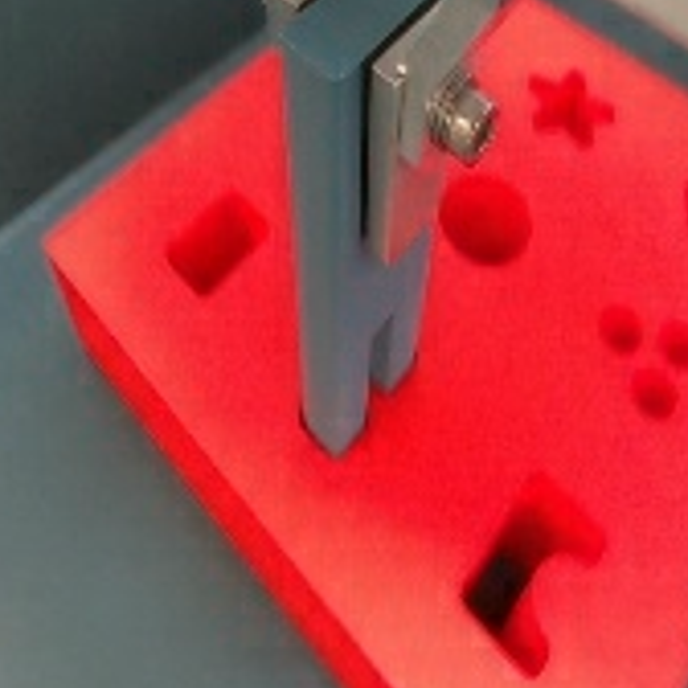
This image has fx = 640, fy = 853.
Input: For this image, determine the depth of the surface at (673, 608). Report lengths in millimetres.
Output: 183 mm
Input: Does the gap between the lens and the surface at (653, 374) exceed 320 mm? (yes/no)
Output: No
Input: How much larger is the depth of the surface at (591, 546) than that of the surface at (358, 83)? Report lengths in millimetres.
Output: 87 mm
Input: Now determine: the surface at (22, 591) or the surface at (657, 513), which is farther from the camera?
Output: The surface at (22, 591)
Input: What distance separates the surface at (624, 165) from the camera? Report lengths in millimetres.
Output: 260 mm
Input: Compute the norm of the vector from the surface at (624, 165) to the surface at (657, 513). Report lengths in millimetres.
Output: 115 mm
